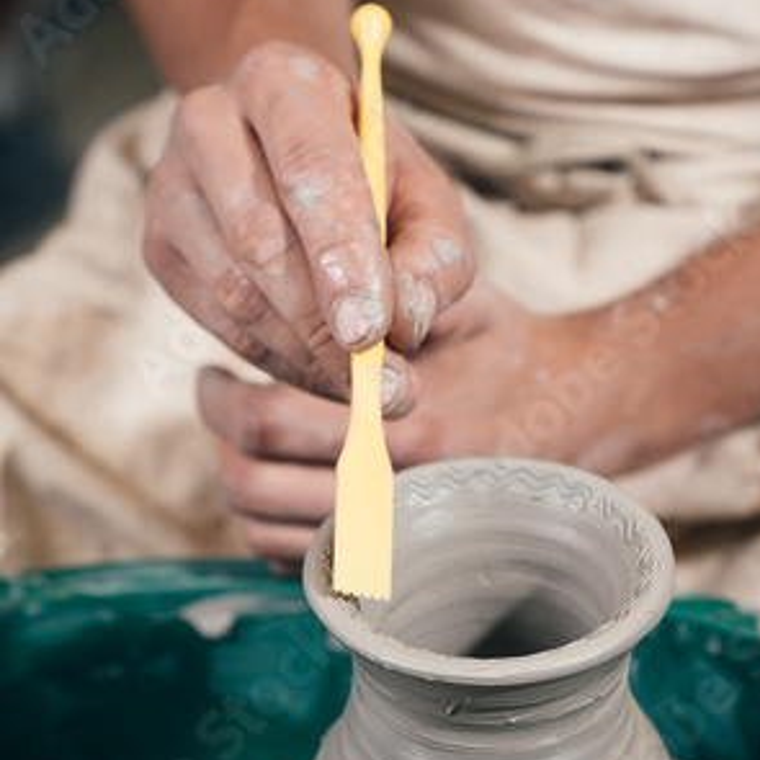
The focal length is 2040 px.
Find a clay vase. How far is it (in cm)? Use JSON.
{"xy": [495, 758], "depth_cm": 67.6}
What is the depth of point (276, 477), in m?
0.90
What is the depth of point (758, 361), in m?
0.99
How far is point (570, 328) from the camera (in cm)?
98.8
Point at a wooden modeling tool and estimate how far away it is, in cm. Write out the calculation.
Location: (364, 408)
Opposite edges: (364, 593), (374, 6)
Size in pixels = √((374 - 364)² + (593 - 6)²) = 587 px
True size ≈ 19.6 cm
Depth = focal length · true size / size in pixels = 2040 · 19.6 / 587 = 68.1 cm
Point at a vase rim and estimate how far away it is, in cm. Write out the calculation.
Location: (511, 665)
Opposite edges: (313, 609), (673, 570)
Size in pixels = √((673 - 313)² + (609 - 570)²) = 362 px
True size ≈ 11.6 cm
Depth = focal length · true size / size in pixels = 2040 · 11.6 / 362 = 65.4 cm
